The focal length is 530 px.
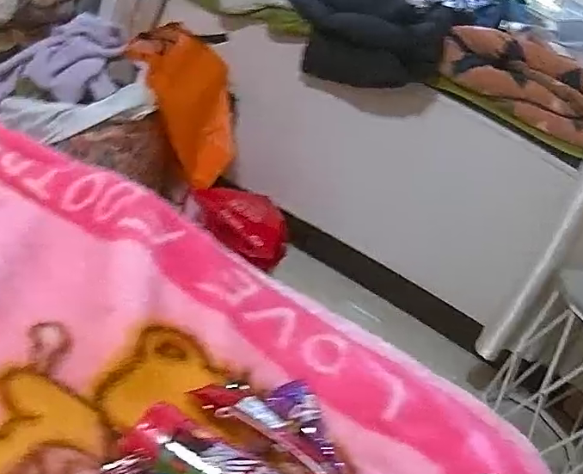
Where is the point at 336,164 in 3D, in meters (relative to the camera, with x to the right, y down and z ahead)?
(0.138, -0.223, 1.611)

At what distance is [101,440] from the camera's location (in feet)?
0.738

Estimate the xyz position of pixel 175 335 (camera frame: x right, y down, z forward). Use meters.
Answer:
(-0.069, 0.058, 0.306)

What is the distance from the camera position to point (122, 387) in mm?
261

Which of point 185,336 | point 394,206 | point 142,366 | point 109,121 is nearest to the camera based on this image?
point 142,366

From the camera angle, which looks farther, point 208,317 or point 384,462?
point 208,317

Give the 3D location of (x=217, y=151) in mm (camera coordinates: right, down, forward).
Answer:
(-210, -253, 1536)

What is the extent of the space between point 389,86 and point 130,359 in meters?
1.317

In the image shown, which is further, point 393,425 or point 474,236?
point 474,236

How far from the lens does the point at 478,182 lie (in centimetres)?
143.1

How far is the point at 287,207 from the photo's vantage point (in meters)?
1.719

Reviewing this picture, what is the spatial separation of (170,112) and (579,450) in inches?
56.59

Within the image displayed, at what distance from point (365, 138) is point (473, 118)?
1.068 feet

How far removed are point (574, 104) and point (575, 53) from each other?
0.176m

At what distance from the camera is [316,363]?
340 millimetres

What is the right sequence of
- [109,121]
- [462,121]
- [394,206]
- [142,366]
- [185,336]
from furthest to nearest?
1. [394,206]
2. [462,121]
3. [109,121]
4. [185,336]
5. [142,366]

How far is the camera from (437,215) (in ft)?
4.960

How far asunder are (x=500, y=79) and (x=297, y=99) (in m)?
0.614

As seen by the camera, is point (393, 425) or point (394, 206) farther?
point (394, 206)

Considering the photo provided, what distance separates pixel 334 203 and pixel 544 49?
0.800m

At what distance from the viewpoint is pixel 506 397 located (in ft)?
4.220

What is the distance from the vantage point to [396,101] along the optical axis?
4.875 feet

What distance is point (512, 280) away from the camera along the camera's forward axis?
1.440 metres
